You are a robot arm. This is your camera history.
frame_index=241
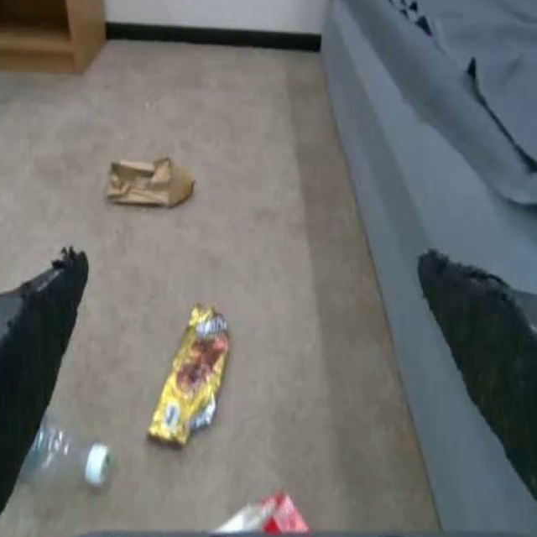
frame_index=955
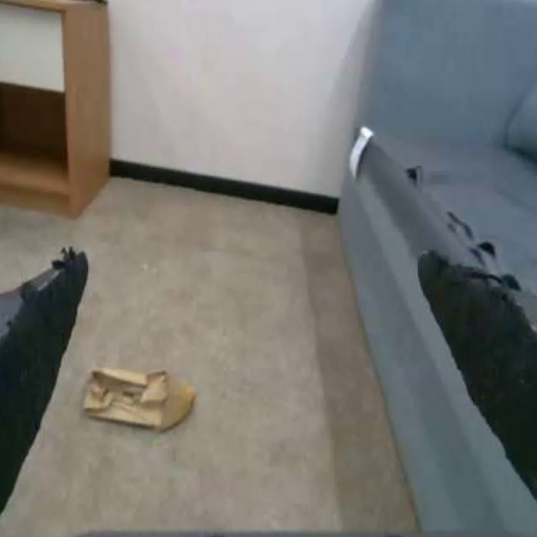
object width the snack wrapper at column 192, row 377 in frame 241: 7 cm
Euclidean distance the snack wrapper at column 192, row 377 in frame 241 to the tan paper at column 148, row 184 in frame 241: 38 cm
